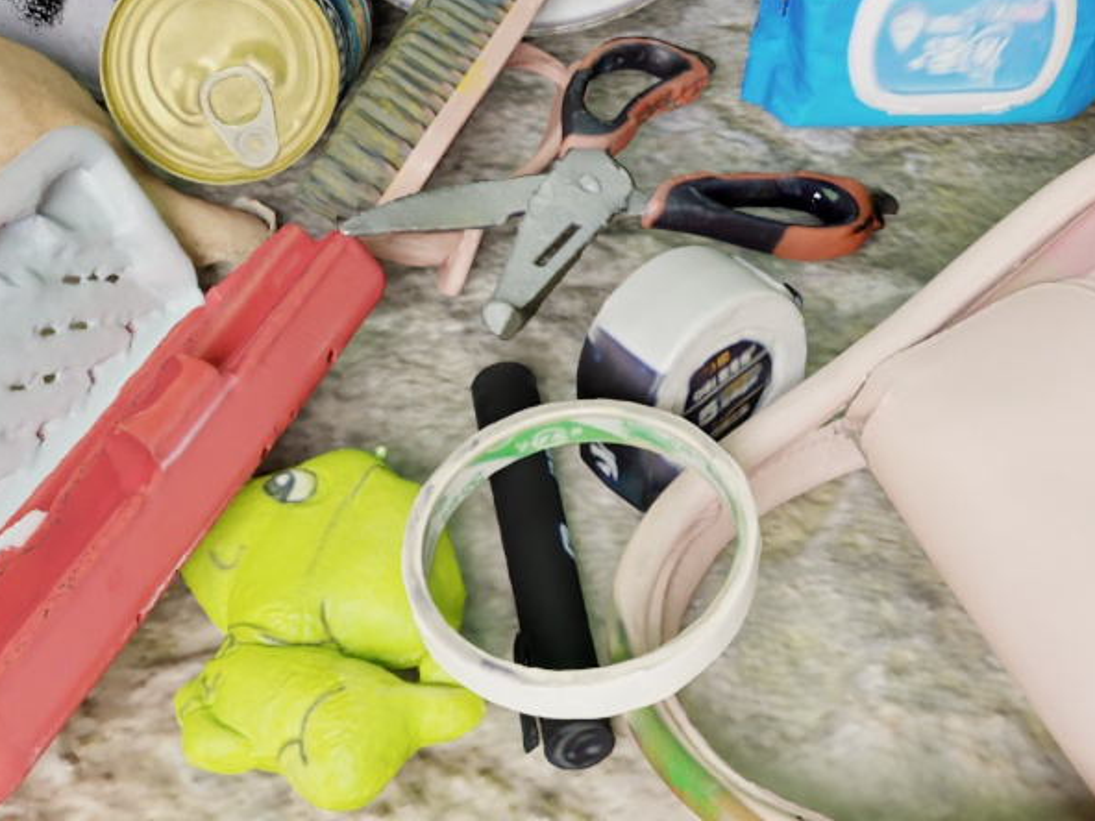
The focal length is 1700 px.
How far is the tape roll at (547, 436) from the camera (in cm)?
40.9
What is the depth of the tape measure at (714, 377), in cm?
47.9
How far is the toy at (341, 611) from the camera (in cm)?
42.4
